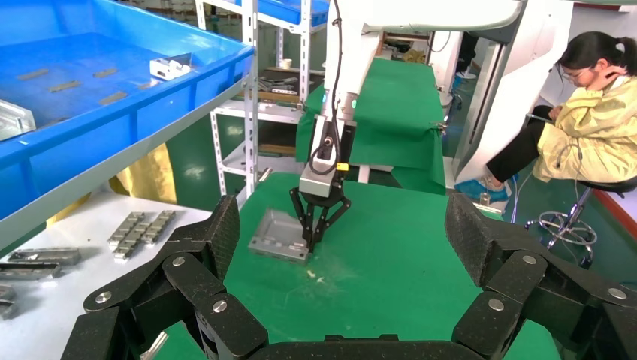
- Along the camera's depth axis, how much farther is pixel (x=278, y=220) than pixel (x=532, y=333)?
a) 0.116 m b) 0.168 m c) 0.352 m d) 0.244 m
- b
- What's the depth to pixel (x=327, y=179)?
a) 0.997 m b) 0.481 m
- b
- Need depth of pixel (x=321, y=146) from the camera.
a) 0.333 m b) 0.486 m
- b
